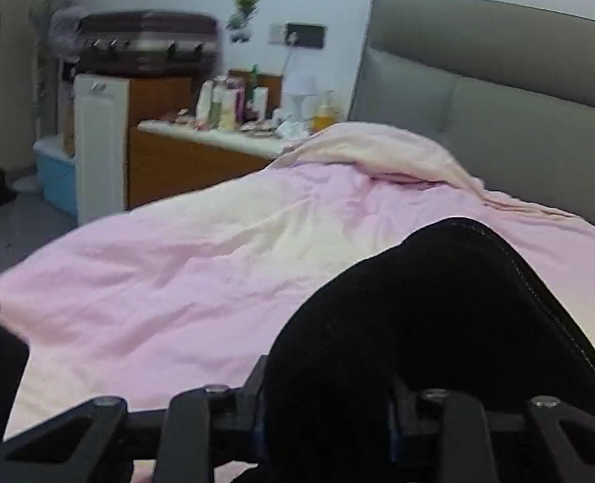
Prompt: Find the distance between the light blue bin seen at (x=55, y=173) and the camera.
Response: approx. 7.5 feet

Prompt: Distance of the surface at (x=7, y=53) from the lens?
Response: approx. 7.9 feet

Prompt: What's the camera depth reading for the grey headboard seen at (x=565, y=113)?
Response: approx. 3.6 feet

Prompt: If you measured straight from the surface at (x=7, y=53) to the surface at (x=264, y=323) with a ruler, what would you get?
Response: approx. 9.2 feet

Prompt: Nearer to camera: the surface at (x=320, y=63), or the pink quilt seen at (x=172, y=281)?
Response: the pink quilt seen at (x=172, y=281)

